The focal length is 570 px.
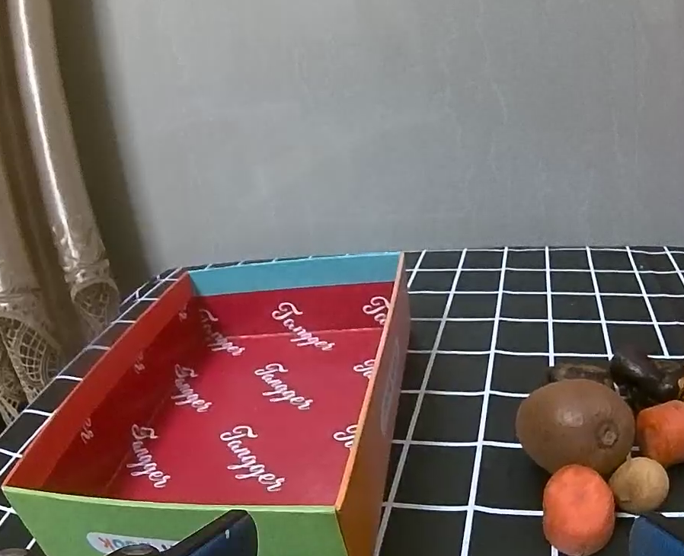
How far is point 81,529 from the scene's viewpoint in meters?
0.208

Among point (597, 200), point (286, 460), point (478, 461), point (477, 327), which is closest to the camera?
point (478, 461)

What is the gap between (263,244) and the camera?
0.643 metres

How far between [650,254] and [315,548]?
16.69 inches

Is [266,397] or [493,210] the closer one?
[266,397]

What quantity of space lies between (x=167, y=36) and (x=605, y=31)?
451 millimetres

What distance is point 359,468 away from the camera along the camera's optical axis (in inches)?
8.20

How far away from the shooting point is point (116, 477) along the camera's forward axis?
11.70 inches

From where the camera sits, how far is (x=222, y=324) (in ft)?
1.414

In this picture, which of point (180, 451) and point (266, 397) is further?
point (266, 397)

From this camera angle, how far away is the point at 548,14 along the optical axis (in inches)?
18.32

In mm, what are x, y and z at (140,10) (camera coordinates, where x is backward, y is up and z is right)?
(-576, 314, -241)

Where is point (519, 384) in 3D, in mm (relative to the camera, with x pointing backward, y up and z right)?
(-321, -62, 105)

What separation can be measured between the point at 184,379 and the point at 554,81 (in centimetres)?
41.1

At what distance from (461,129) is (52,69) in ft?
1.501

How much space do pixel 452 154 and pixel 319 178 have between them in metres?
0.141

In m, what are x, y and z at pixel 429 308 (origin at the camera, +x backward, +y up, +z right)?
(-0.431, -0.023, 0.067)

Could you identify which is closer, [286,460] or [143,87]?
[286,460]

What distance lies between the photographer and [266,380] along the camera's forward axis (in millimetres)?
366

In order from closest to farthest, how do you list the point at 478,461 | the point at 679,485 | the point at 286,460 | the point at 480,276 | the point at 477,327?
the point at 679,485 → the point at 478,461 → the point at 286,460 → the point at 477,327 → the point at 480,276

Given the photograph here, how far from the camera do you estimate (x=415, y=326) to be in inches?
16.14

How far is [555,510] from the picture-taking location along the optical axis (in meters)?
0.204

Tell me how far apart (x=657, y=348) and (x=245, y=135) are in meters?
0.459
